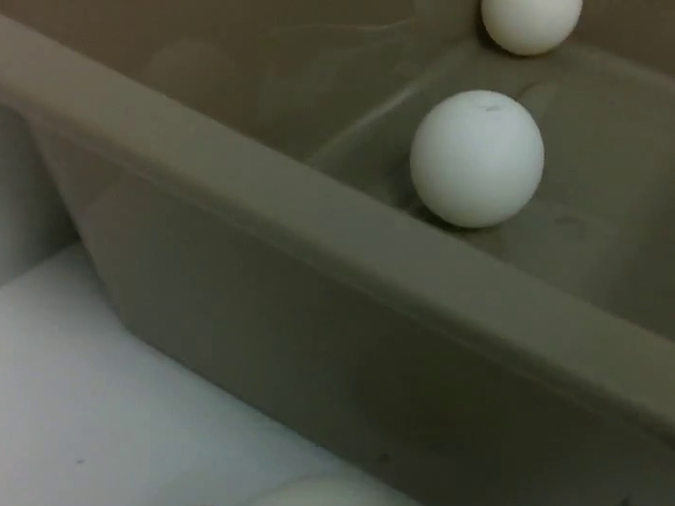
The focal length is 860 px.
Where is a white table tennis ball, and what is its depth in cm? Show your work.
Pixel: (477, 146)
Endpoints: (477, 91), (477, 227)
Size in pixels = 227 - 91 = 136 px
Actual size ~ 4.1 cm
Depth = focal length * actual size / size in pixels = 860 * 4.1 / 136 = 25.9 cm
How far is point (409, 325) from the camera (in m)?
0.141
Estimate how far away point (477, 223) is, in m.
0.274
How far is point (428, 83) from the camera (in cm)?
34.8
